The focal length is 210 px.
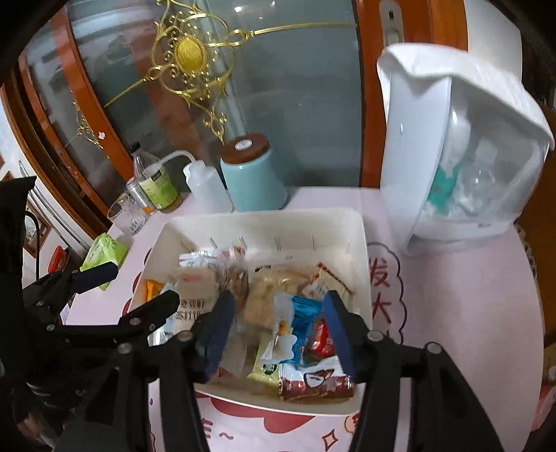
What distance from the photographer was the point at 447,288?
9.76 inches

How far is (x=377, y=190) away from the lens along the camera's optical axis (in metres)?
0.393

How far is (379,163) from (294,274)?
28.5 cm

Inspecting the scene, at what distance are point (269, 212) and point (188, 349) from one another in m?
0.236

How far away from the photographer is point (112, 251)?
1.293 ft

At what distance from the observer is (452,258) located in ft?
0.891

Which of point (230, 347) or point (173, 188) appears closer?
point (230, 347)

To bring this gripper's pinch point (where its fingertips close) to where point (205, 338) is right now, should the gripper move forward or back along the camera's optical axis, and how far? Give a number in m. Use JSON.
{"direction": "back", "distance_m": 0.055}

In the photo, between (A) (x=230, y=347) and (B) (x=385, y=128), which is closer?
(A) (x=230, y=347)

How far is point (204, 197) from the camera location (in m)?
0.381

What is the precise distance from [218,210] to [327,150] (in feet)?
0.835

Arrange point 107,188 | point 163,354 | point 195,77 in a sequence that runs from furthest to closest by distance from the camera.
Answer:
point 107,188, point 195,77, point 163,354

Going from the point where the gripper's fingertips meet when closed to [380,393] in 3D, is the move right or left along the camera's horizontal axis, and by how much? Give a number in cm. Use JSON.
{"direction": "right", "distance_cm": 3.1}

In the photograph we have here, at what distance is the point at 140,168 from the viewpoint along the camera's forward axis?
0.385m

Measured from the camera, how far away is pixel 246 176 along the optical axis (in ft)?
1.086

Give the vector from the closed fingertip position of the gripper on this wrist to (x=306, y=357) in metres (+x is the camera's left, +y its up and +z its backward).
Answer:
(-0.028, -0.087, -0.067)

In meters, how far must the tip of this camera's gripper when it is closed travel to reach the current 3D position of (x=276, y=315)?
0.078

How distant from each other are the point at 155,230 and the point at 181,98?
1.022 feet

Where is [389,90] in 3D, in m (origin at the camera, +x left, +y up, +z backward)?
(-0.153, 0.207, -0.212)

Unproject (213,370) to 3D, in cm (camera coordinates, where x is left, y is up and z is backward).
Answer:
(2.5, -5.1, -6.9)

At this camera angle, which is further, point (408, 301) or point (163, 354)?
point (408, 301)

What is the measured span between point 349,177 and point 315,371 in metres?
0.397

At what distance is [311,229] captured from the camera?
305 millimetres

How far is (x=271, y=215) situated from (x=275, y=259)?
8.1 centimetres

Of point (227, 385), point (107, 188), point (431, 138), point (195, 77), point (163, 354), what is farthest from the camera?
point (107, 188)

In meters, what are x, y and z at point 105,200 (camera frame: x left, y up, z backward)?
(0.794, 0.180, -0.722)

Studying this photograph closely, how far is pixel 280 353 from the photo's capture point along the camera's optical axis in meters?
0.184
